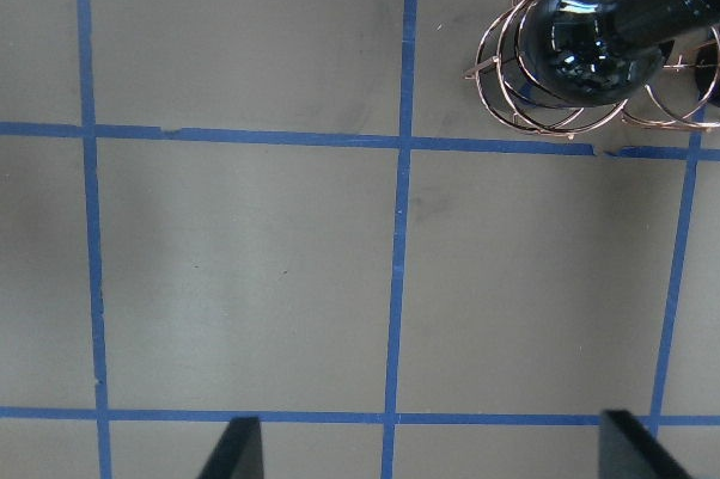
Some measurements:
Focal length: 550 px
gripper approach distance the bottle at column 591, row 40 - 4.4 inches
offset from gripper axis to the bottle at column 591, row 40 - right by 3.3 inches and up by 5.3 inches
